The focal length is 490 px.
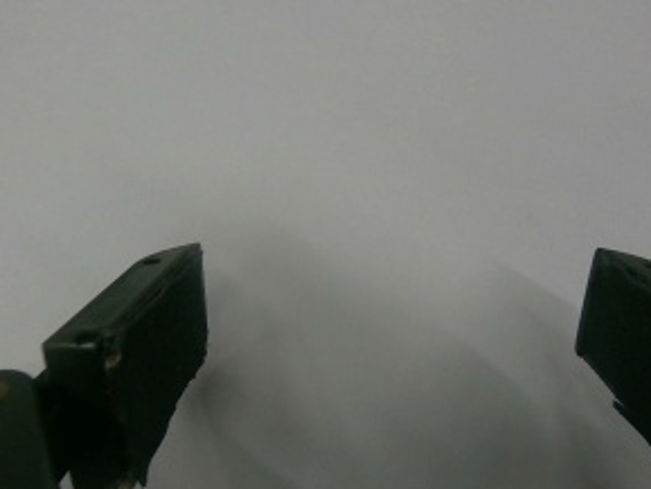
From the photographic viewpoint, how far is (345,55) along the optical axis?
0.617 feet

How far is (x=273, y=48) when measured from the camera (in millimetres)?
186

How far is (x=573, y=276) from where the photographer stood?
0.152m

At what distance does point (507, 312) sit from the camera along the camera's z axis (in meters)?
0.146

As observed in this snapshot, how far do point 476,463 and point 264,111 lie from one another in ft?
0.423

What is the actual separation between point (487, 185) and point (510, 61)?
0.211 ft

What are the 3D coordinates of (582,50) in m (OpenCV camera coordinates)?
(0.108, -0.082, 0.202)

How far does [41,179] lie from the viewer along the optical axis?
0.153 metres

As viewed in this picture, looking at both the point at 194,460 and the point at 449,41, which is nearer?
the point at 194,460

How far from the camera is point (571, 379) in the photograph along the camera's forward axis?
0.139 m

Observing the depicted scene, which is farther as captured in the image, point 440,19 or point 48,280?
point 440,19

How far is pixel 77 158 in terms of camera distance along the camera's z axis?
0.157 metres

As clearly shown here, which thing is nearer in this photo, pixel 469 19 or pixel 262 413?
pixel 262 413

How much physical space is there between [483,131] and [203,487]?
145 mm

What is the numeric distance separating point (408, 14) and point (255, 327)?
5.72 inches

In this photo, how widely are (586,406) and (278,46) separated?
0.529 ft

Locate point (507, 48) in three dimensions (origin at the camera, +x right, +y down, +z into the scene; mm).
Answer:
(75, -80, 199)

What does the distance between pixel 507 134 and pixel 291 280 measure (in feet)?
0.317

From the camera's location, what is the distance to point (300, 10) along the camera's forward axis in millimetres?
198

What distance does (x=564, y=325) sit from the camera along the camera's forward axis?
145 millimetres

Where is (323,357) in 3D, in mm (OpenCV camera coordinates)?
(-1, 32, 138)
